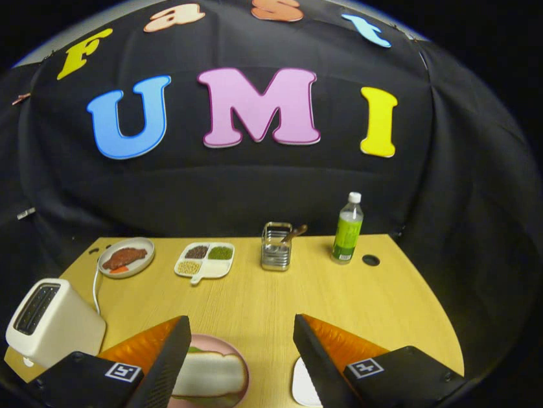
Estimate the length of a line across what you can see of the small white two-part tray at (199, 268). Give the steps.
Physical size ≈ 15.9 cm
Edge pixels: (175, 263), (231, 263)
Size in the image = 231 - 175 = 56 px
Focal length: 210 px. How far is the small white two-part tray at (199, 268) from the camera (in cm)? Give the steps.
Distance from the camera = focal length · physical size / size in the image = 210 · 15.9 / 56 = 59.6 cm
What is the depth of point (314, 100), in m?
0.50
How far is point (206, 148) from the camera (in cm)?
59.7
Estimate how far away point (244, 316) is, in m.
0.41
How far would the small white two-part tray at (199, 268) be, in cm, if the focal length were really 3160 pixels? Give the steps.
Distance from the camera = focal length · physical size / size in the image = 3160 · 15.9 / 56 = 897.2 cm
